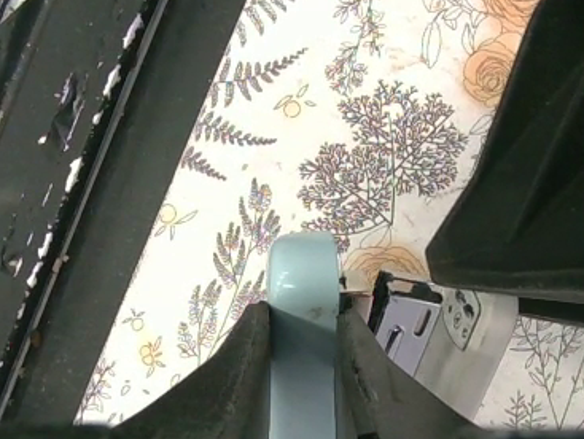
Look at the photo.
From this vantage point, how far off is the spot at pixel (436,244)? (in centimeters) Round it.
16 centimeters
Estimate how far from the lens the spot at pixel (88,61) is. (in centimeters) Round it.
29 centimeters
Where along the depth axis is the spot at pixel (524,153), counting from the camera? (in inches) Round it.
5 inches
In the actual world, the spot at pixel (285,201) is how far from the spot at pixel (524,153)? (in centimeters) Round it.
16 centimeters
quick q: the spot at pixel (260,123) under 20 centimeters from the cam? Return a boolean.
false
